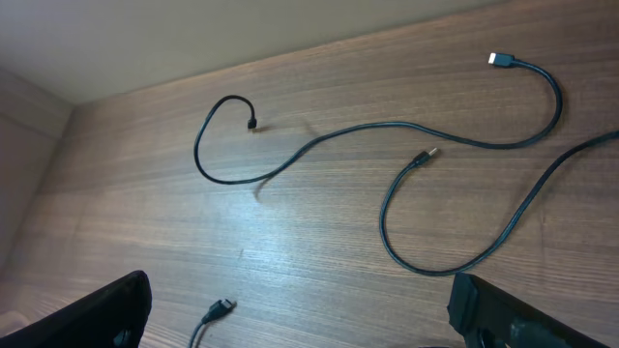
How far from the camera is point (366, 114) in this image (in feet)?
1.543

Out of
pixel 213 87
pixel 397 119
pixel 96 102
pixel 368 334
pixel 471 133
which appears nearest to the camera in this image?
pixel 368 334

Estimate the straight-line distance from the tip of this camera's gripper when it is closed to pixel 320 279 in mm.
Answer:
333

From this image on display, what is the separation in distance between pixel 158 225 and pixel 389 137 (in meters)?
0.444

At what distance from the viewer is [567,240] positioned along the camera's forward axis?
312 millimetres

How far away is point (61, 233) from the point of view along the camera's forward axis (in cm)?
71.7

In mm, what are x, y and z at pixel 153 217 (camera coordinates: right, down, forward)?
(-292, 85, 596)

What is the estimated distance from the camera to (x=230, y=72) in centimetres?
65.4

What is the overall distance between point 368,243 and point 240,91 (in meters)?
0.393

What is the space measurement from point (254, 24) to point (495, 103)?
403 millimetres

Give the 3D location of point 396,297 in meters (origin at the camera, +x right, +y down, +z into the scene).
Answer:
(0.104, 0.144, 0.363)

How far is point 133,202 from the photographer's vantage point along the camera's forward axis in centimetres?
64.1

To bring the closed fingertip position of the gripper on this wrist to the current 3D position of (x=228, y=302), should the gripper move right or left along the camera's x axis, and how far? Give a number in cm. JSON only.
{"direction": "left", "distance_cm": 11.1}

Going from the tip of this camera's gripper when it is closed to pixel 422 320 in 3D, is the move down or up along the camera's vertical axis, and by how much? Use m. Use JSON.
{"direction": "down", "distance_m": 0.127}

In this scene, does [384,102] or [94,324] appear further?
[384,102]

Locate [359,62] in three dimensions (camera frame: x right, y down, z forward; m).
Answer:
(0.087, -0.182, 0.513)

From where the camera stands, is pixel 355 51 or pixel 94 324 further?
pixel 355 51

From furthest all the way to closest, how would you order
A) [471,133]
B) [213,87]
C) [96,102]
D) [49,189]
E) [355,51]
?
[96,102] → [49,189] → [213,87] → [355,51] → [471,133]

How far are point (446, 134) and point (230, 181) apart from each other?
347 millimetres

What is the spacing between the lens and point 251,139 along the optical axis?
0.557 m

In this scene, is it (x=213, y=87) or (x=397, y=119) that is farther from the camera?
(x=213, y=87)

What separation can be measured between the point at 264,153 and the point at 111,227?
378 mm

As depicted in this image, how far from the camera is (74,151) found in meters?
0.833

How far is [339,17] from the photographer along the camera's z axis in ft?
1.669

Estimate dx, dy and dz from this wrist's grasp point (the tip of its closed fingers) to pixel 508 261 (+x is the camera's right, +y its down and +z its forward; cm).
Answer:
(21.3, 5.8, 23.3)

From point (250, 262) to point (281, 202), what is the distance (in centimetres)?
10.1

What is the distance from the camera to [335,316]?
385 mm
